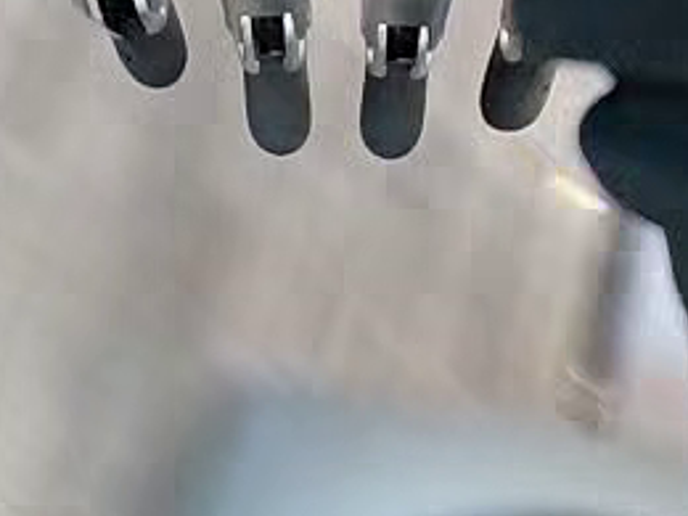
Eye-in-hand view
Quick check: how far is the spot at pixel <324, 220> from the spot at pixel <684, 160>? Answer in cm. 72.5 cm
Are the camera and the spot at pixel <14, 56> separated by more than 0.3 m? yes
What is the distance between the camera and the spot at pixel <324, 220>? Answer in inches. 30.9 in
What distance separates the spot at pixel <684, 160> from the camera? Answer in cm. 6.1 cm
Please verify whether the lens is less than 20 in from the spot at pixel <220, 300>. no
